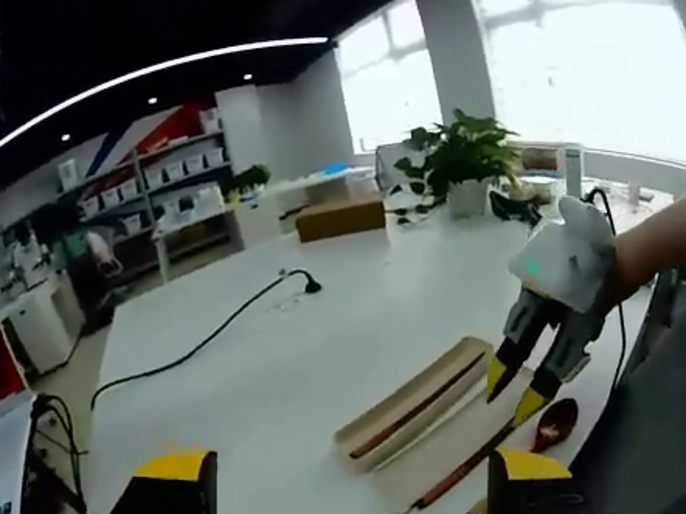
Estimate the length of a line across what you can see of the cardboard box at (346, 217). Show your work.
Actual size: about 29.9 cm
Opposite edges: (296, 226), (383, 211)
Size in the image = sqrt((383 - 296)^2 + (226 - 211)^2) = 88 px
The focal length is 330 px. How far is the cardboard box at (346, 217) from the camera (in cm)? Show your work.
Depth = focal length * actual size / size in the image = 330 * 29.9 / 88 = 112.1 cm
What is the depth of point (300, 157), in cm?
572.9
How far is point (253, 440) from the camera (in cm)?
37.1
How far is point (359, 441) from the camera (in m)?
0.34
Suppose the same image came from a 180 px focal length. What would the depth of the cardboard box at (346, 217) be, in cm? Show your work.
Depth = focal length * actual size / size in the image = 180 * 29.9 / 88 = 61.2 cm
